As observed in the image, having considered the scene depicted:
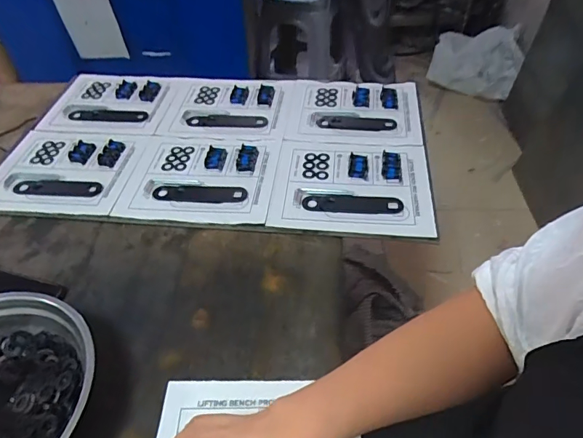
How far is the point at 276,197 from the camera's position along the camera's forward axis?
622mm

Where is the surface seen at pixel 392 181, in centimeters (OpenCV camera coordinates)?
(14.9, -5.6, 63.9)

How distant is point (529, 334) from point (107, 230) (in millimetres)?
523

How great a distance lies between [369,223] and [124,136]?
1.477 feet

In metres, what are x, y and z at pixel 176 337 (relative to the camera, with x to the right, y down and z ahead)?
(-0.130, 0.133, 0.484)

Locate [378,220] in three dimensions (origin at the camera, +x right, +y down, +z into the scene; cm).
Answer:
(11.8, 0.2, 58.6)

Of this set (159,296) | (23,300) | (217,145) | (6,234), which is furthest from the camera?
(217,145)

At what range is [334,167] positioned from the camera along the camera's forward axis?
665mm

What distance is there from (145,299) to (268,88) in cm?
48.0

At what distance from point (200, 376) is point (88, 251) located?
0.255 m

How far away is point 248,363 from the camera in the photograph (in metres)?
0.453

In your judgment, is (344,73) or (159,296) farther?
(344,73)

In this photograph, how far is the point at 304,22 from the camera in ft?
6.392

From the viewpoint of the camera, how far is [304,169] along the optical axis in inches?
26.14

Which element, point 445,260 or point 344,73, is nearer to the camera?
point 445,260

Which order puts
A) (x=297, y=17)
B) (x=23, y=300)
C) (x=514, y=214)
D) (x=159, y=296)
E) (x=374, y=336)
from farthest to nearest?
(x=297, y=17) → (x=514, y=214) → (x=374, y=336) → (x=159, y=296) → (x=23, y=300)

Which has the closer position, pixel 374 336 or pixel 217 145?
pixel 217 145

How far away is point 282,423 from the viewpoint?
1.020 ft

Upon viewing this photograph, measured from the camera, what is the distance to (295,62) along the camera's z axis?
87.77 inches

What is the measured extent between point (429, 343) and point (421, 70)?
2.466 m

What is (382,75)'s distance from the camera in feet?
8.120

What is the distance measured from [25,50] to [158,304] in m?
1.617

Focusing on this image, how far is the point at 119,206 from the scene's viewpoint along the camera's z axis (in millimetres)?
623
